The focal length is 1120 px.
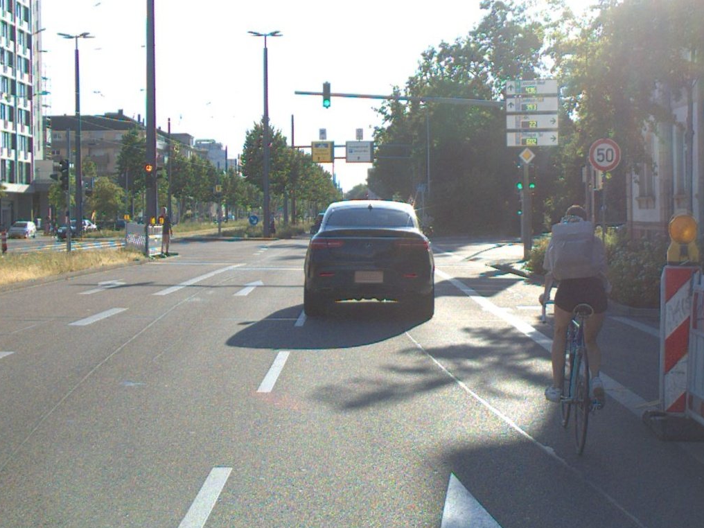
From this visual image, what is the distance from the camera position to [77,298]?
20.9 metres

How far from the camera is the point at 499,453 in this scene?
24.3 ft

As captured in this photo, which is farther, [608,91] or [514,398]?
[608,91]

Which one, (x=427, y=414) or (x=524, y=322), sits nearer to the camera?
(x=427, y=414)

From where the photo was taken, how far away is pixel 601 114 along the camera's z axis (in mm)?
26769

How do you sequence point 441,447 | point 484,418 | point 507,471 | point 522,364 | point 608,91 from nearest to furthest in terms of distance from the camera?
point 507,471 → point 441,447 → point 484,418 → point 522,364 → point 608,91

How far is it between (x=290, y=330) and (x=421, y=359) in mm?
3415

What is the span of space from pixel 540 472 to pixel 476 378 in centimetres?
399

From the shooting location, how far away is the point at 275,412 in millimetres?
8844

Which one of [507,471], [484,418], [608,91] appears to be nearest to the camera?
[507,471]

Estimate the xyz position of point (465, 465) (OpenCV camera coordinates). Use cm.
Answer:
(68, 115, 676)

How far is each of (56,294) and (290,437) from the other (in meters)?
14.9

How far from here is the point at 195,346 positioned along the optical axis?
43.3ft

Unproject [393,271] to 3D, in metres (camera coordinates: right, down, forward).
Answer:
(0.60, 0.10, 16.25)

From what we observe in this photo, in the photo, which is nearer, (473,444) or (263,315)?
(473,444)

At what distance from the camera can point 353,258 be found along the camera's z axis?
16.3 metres

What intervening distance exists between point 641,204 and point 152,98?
17.8 metres

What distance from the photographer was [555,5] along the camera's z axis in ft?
90.0

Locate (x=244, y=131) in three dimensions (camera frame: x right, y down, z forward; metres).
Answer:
(-7.32, -8.68, 76.60)

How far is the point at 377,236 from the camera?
635 inches

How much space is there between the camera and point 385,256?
53.1ft

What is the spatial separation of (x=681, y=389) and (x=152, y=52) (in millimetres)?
34497

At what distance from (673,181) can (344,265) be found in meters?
21.6
